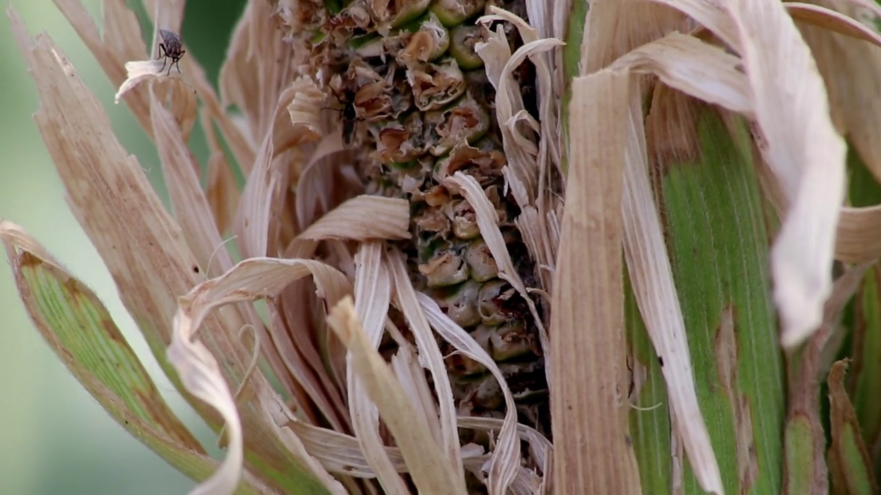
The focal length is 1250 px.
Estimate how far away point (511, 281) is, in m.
0.19
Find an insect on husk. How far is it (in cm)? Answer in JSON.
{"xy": [347, 115], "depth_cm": 21.1}
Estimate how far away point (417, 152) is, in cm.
20.1
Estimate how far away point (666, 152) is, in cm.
18.2
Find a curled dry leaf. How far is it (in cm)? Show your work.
Position in the image: (661, 303)
Opposite edges: (632, 81), (707, 489)
Span in pixels = √((707 − 632)² + (489 − 81)²) = 415 px
Physical span ≈ 5.8 cm
Depth = focal length × physical span / span in pixels = 1250 × 5.8 / 415 = 17.5 cm
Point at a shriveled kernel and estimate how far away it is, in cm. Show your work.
Position in the image: (455, 125)
Opposite edges: (427, 140), (485, 110)
Span in pixels = √((485 − 427)² + (140 − 110)²) = 65 px
Physical span ≈ 1.0 cm
Depth = focal length × physical span / span in pixels = 1250 × 1.0 / 65 = 19.2 cm
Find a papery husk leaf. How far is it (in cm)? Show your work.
Position in the image: (103, 210)
Opposite edges: (12, 12), (209, 417)
Span in pixels = √((209 − 12)² + (417 − 12)²) = 450 px
Physical span ≈ 7.3 cm
Depth = focal length × physical span / span in pixels = 1250 × 7.3 / 450 = 20.3 cm
